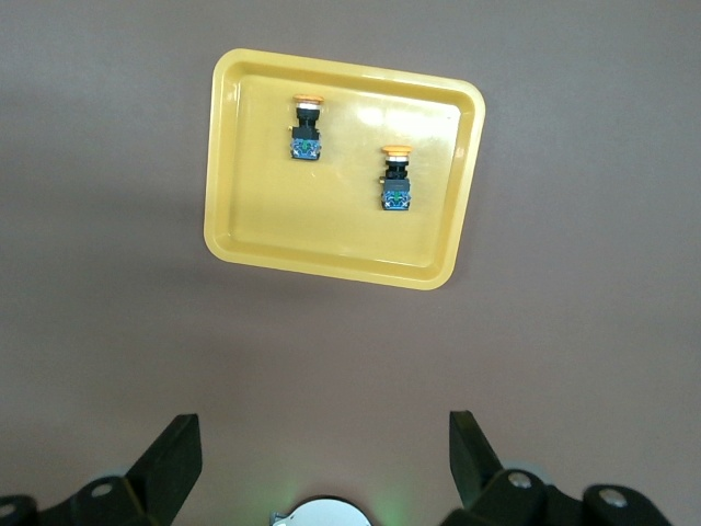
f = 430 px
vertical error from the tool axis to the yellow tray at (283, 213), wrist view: 8.1 cm up
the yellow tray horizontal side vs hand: left
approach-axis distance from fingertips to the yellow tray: 42.3 cm
